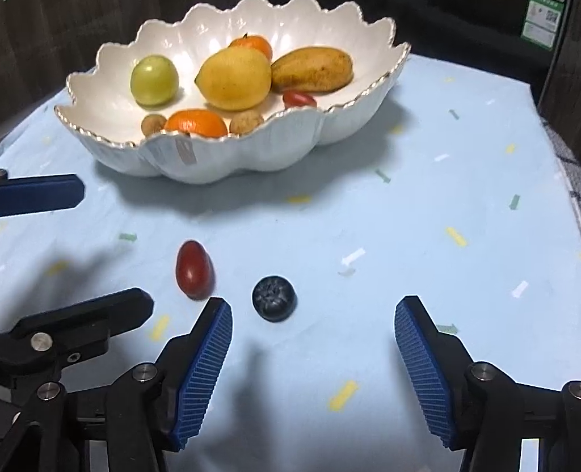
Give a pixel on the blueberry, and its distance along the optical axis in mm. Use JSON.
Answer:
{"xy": [274, 299], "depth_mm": 164}

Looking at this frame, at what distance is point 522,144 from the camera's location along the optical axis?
0.233 metres

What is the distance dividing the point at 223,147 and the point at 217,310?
3.62 inches

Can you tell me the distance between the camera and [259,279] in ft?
0.603

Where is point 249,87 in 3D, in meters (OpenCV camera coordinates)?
(-0.033, -0.114, 0.250)

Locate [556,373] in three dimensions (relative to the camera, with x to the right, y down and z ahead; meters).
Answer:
(0.128, 0.071, 0.125)

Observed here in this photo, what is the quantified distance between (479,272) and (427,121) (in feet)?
0.500

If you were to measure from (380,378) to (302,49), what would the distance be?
0.268 metres

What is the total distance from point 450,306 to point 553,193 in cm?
12.9

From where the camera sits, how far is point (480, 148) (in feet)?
0.778

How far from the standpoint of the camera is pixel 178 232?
0.209m

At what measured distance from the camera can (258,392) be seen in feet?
0.475

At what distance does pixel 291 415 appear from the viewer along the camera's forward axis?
13.6 centimetres

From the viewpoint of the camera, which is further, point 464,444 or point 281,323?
point 281,323

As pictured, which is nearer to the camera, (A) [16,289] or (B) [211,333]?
(B) [211,333]

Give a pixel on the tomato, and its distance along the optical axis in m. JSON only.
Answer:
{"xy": [194, 270], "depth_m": 0.174}

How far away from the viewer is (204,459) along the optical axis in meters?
0.125

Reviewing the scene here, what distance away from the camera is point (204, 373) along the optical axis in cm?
9.3

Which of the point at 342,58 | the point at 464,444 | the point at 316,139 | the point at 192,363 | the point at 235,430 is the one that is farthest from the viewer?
the point at 342,58
